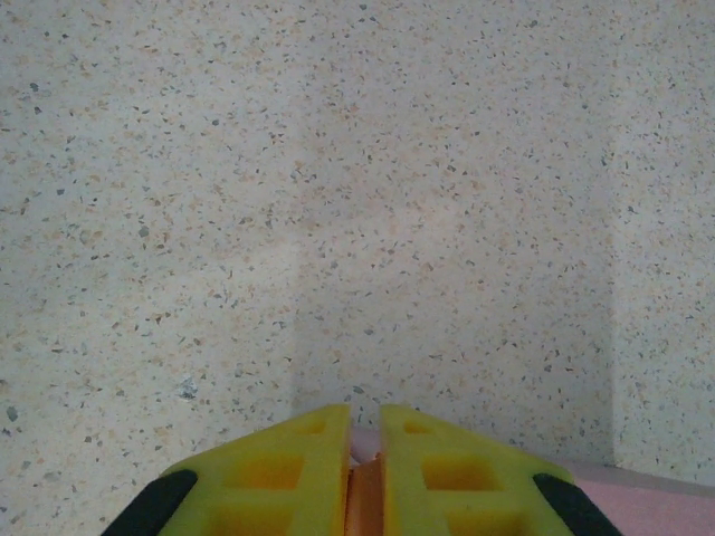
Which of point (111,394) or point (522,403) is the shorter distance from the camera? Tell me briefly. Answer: That's point (111,394).
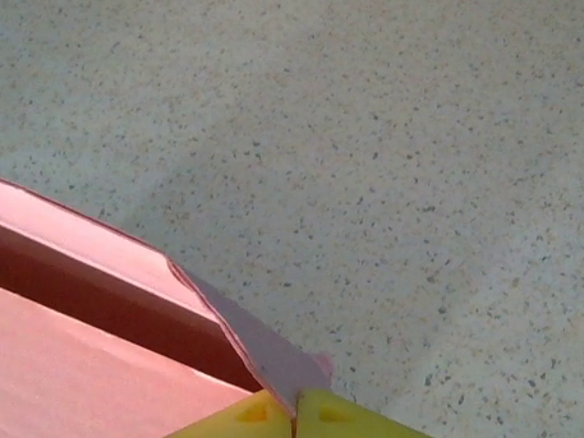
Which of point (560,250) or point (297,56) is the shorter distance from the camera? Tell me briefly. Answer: That's point (560,250).
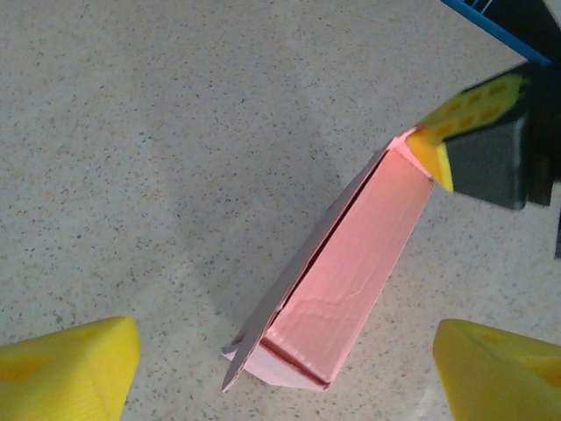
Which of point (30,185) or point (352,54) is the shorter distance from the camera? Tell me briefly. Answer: That's point (30,185).
